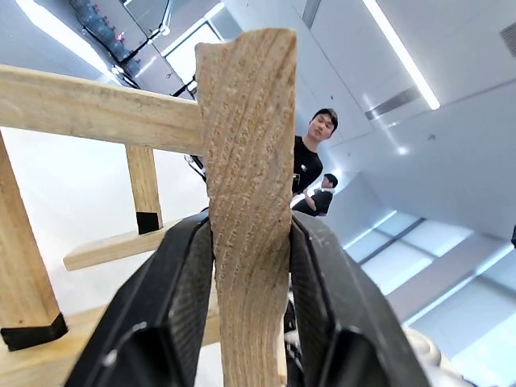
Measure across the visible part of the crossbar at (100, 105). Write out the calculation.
Physical size ≈ 2.3 cm
Edge pixels: (96, 139), (104, 83)
Size in pixels = √((104 - 96)² + (139 - 83)²) = 57 px
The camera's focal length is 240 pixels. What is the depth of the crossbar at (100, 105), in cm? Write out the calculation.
Depth = focal length × physical size / size in pixels = 240 × 2.3 / 57 = 9.7 cm
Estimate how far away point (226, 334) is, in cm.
10.0
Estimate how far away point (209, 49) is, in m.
0.076
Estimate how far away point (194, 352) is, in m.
0.066
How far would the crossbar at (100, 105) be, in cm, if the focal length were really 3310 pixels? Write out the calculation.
Depth = focal length × physical size / size in pixels = 3310 × 2.3 / 57 = 133.6 cm
